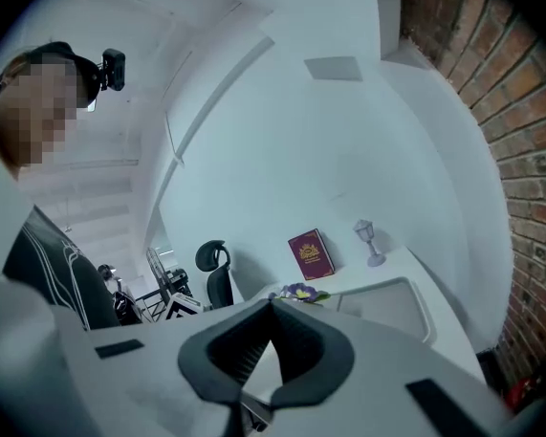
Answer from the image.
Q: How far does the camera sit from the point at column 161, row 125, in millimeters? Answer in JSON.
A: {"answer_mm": 1298}
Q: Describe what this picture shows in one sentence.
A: A fisheye view past a dark gripper shows a white table with a dark red book, a small lamp-like ornament, a purple and yellow item and a shallow tray, with a person in a cap on the left and a brick wall on the right.
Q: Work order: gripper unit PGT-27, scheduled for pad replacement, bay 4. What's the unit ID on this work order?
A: PGT-27
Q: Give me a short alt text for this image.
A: Wrist camera view of a white tabletop with objects
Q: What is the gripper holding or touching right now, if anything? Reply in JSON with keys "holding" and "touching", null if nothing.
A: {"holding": null, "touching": null}
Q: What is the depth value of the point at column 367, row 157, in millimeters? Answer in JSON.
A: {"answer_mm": 491}
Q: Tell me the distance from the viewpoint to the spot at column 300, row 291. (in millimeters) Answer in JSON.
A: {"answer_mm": 270}
